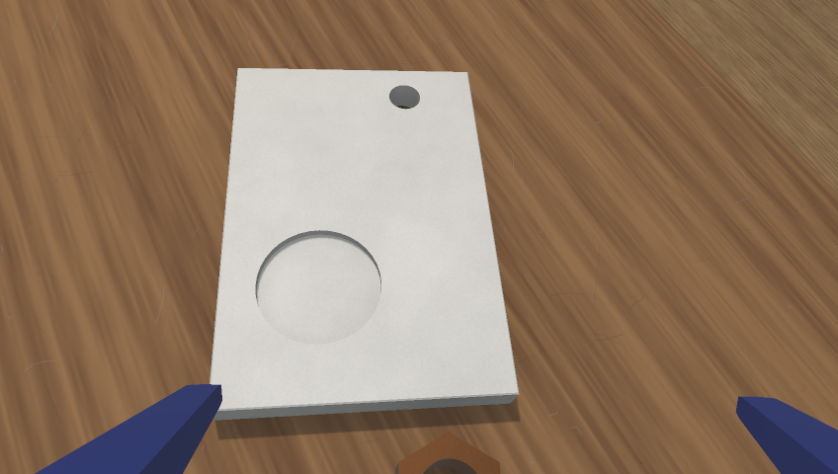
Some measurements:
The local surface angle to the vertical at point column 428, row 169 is 90 degrees.
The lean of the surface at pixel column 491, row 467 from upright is 90 degrees.
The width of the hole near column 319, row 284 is 1.8 inches.
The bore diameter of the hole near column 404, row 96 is 0.5 inches.
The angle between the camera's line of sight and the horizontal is 60 degrees.
